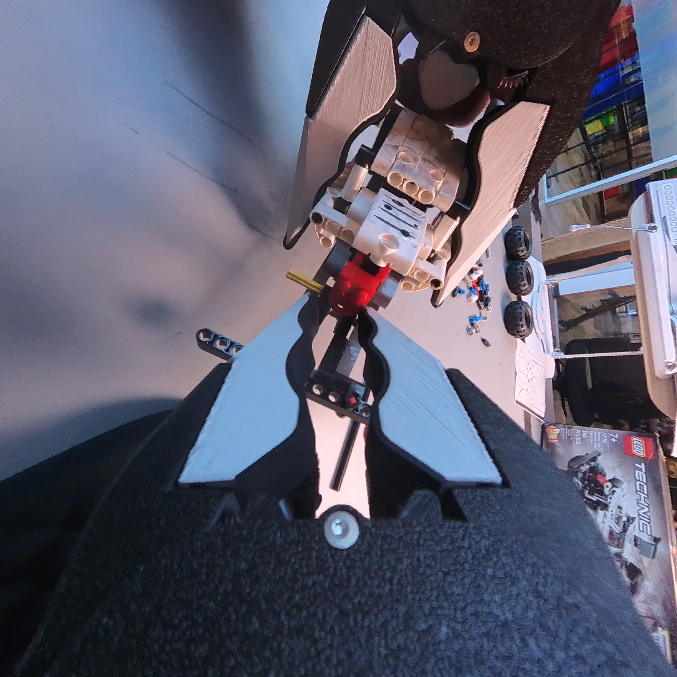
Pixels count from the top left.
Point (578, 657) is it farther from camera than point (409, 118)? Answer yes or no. no
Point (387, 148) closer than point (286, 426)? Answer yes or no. no
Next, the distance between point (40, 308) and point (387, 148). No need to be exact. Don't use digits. sixteen centimetres
